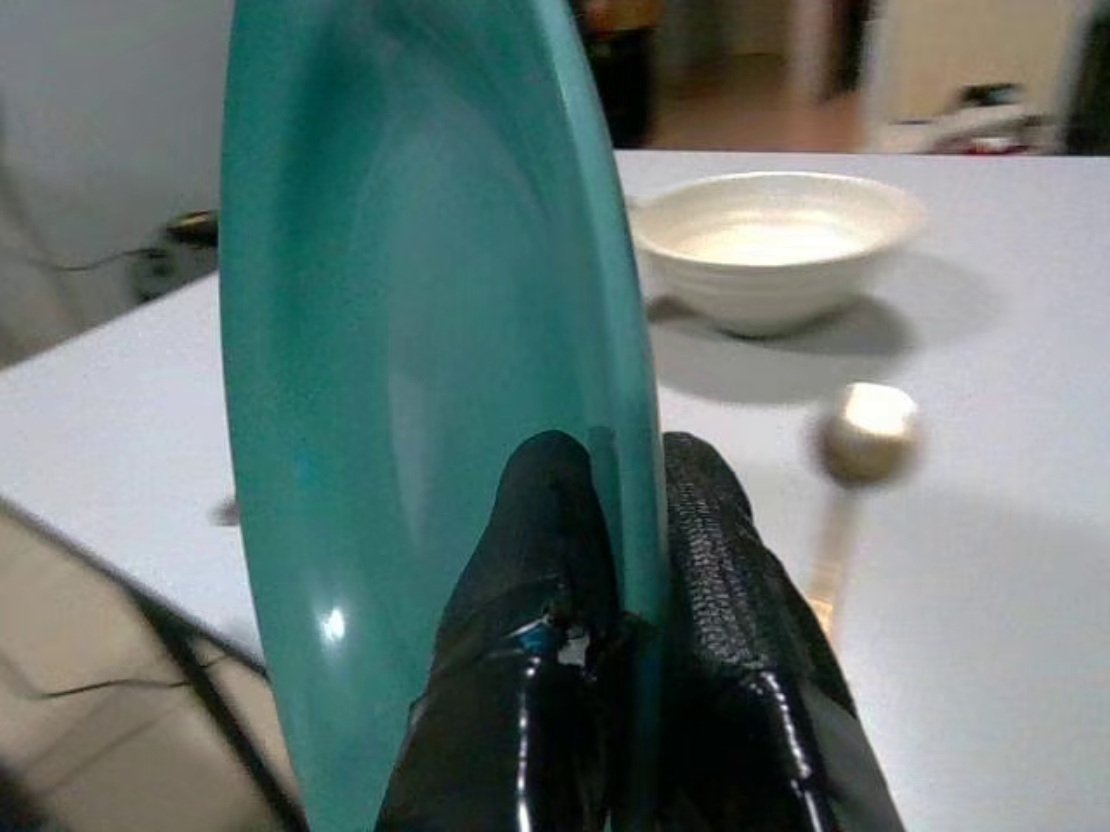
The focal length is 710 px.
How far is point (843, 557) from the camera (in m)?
0.246
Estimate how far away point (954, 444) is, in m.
0.285
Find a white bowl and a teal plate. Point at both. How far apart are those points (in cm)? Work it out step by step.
White bowl: at (800, 226), depth ≈ 41.9 cm
Teal plate: at (429, 299), depth ≈ 14.7 cm
Gap in the image plane ≈ 19.0 cm
Depth gap = 41.9 − 14.7 = 27.2 cm
Distance = √(gap in the image plane² + depth gap²) = √(19.0² + 27.2²) = 33.2 cm
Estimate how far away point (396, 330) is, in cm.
16.3
